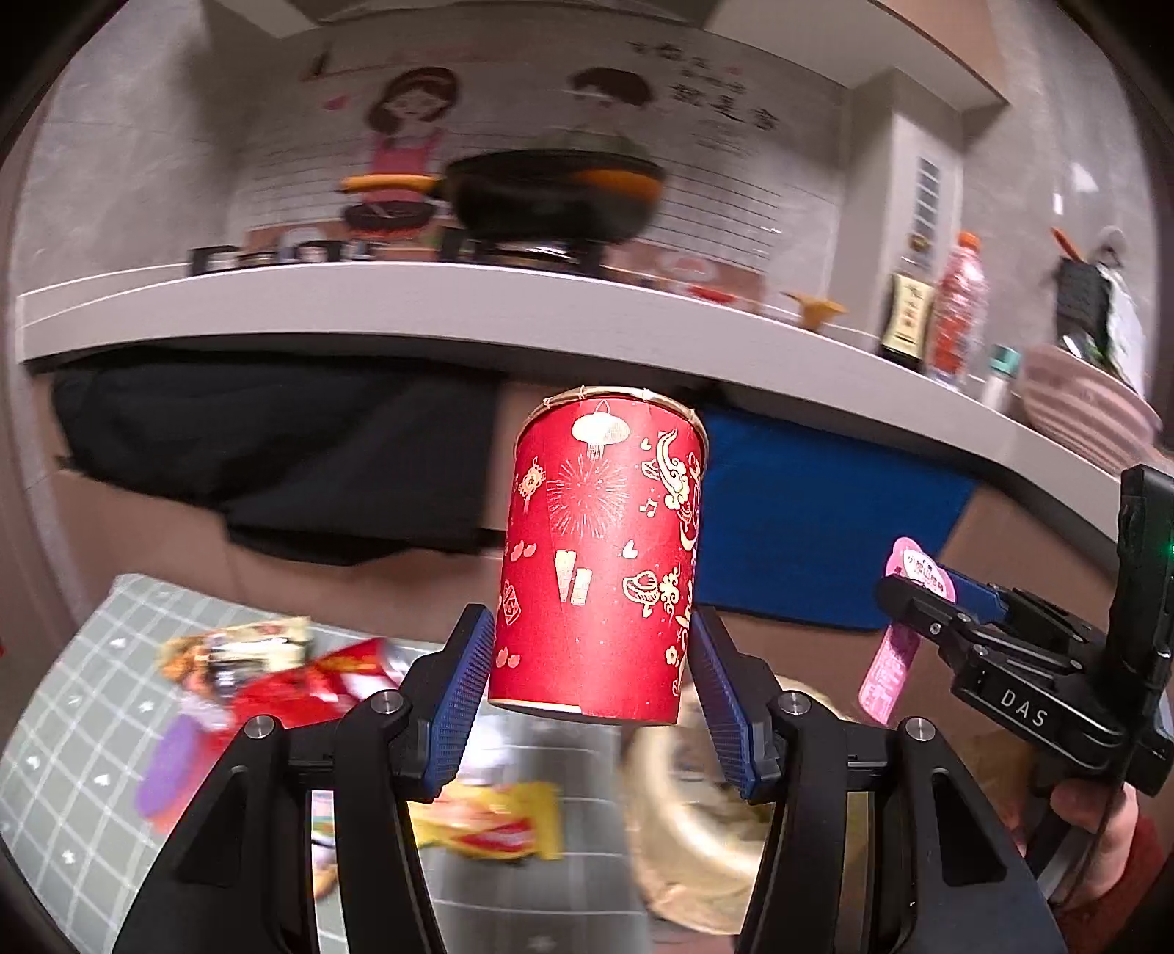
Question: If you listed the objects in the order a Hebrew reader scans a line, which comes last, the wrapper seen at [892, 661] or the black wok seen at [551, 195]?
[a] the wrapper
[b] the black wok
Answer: b

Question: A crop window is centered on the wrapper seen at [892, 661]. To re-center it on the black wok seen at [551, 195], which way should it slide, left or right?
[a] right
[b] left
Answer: b

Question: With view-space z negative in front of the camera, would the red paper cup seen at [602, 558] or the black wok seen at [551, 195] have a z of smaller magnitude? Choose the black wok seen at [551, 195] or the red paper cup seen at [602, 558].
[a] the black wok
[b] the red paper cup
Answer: b

